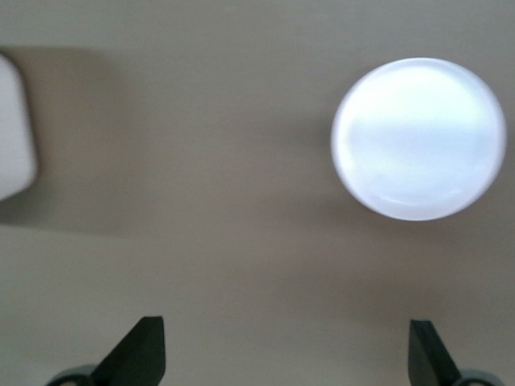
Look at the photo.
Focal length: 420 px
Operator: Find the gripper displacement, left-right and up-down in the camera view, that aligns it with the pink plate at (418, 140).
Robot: right 12.8 centimetres, up 6.5 centimetres
